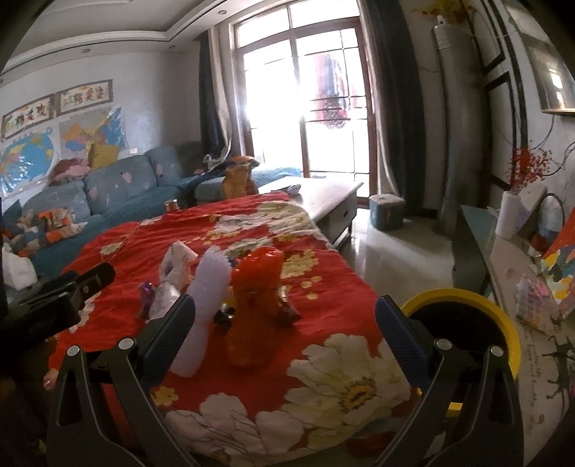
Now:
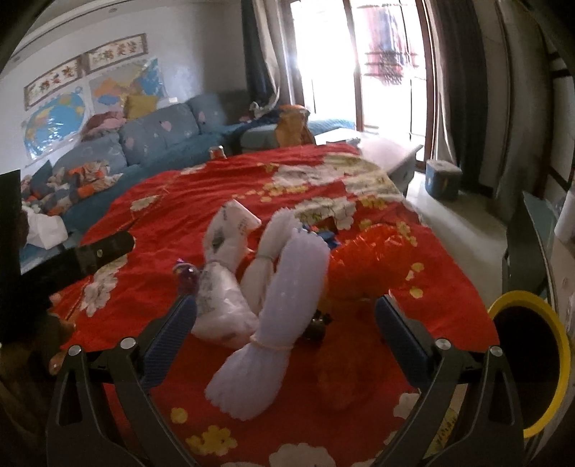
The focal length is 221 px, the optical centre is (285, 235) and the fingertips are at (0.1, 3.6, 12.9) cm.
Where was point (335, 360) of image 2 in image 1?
[238, 336]
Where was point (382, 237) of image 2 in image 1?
[264, 253]
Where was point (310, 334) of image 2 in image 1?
[226, 325]
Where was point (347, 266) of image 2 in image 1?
[240, 273]
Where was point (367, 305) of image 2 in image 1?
[254, 296]
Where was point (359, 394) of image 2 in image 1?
[256, 358]
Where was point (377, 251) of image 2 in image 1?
[258, 261]
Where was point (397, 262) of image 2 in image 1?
[270, 266]
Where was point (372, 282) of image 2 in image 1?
[255, 281]
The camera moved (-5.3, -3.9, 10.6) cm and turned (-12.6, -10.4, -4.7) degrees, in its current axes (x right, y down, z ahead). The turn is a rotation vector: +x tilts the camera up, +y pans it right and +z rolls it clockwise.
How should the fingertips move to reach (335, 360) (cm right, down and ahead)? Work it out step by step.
Match in image 1: (238, 336)
Lens distortion: too large to triangulate
Estimated depth ≈ 14.2 cm
Right of the camera ≈ 3.7 cm
Down from the camera ≈ 9.2 cm
Offset = (right, down, depth) - fingertips = (3.7, 9.2, 14.2) - (0.1, 3.6, 12.9) = (3.6, 5.6, 1.3) cm
Would the fingertips close on that exact spot? no
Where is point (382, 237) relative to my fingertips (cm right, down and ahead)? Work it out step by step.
Match in image 1: (264, 253)
Lens distortion: too large to triangulate
Estimated depth ≈ 15.8 cm
Right of the camera ≈ 7.5 cm
Down from the camera ≈ 0.1 cm
Offset = (right, down, depth) - fingertips = (7.5, 0.1, 15.8) - (0.1, 3.6, 12.9) = (7.4, -3.5, 2.9) cm
Would the fingertips close on that exact spot? no
